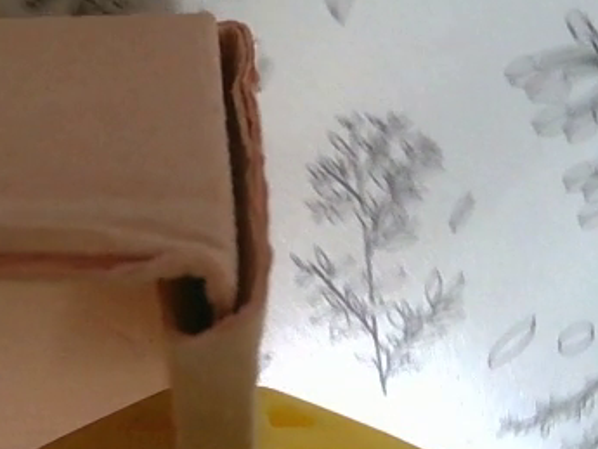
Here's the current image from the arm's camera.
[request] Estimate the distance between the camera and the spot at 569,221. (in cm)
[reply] The camera is 10.6 cm from the spot at 569,221.
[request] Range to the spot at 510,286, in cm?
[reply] Close to 11.2 cm.
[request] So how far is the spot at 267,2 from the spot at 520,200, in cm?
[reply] Looks like 4.8 cm.
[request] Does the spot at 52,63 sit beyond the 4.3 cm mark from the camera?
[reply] yes
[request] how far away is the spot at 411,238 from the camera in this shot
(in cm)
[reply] Maybe 10.2 cm.
